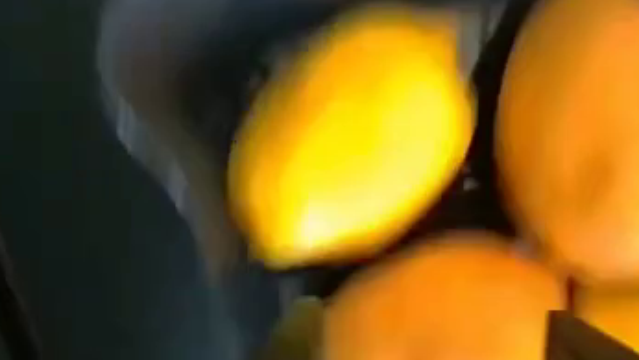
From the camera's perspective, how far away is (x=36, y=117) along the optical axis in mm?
197

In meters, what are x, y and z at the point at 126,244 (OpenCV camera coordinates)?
(-0.060, 0.021, 0.202)

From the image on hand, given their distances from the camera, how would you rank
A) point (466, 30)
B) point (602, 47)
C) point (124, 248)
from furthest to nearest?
1. point (124, 248)
2. point (466, 30)
3. point (602, 47)

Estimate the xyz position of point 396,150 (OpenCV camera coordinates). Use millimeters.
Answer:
(19, -7, 144)

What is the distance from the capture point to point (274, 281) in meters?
0.199

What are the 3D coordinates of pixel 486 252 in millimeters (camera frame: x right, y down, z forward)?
(43, 18, 150)

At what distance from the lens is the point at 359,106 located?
14.4cm

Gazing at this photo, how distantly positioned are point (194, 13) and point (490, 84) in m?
0.089

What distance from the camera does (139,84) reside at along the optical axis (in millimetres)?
193

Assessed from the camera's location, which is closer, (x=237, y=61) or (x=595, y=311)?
(x=595, y=311)

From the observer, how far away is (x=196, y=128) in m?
0.194

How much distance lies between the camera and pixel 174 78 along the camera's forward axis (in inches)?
7.54

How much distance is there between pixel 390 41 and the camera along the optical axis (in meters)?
0.147

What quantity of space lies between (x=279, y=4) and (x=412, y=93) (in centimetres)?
6.1

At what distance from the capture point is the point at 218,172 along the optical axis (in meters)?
0.196

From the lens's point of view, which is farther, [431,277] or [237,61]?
[237,61]

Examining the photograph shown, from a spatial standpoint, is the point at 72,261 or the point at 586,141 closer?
the point at 586,141

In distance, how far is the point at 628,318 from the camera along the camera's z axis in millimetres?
142

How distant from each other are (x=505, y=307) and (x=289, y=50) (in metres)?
0.100

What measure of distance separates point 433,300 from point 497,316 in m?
0.016

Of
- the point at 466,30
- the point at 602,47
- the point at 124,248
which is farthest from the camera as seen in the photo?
the point at 124,248

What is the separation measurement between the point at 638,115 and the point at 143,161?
143 mm
